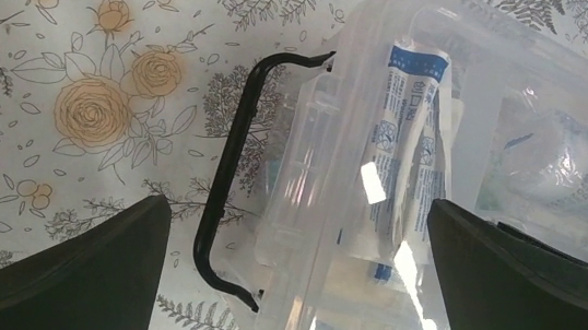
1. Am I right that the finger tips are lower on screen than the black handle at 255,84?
Yes.
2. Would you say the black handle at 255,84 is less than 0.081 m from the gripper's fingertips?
No.
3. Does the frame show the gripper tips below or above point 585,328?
Above.
